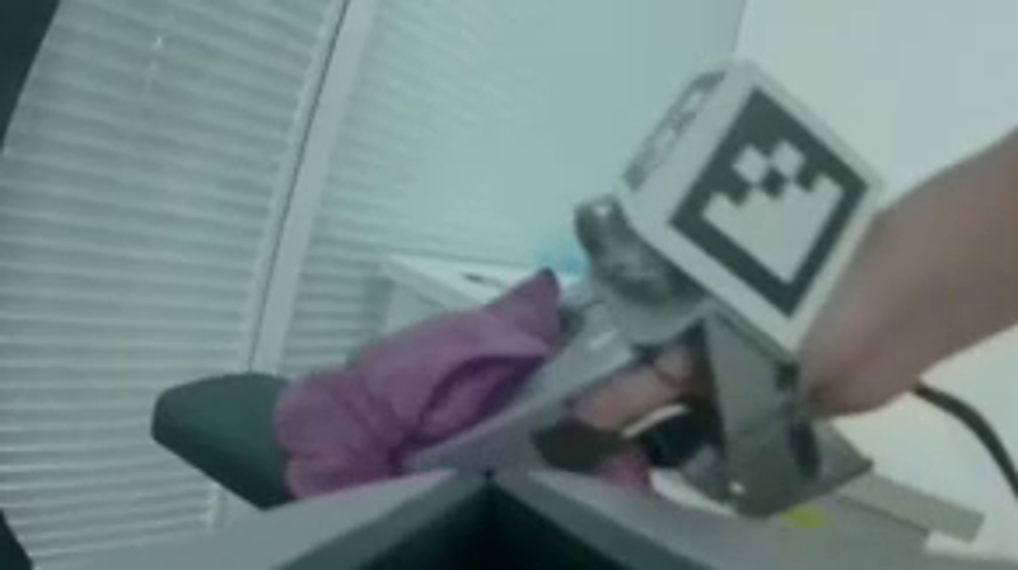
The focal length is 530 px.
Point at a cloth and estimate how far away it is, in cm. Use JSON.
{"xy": [428, 393], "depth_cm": 17.6}
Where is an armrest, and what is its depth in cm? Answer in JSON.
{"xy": [232, 428], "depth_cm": 20.8}
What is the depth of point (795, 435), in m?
0.17
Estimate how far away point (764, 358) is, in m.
0.14
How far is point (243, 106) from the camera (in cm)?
49.4
